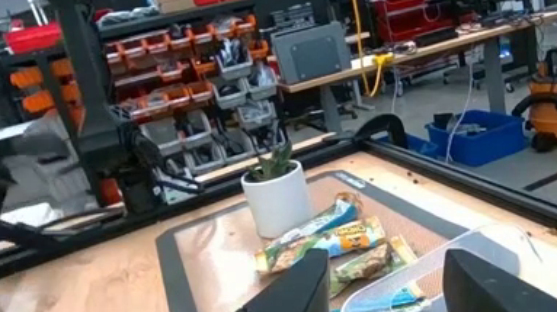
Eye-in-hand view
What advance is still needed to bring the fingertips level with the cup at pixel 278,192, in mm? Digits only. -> 412
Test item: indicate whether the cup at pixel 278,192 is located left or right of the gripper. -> left
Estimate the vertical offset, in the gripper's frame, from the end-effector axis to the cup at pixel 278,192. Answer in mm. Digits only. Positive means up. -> -140
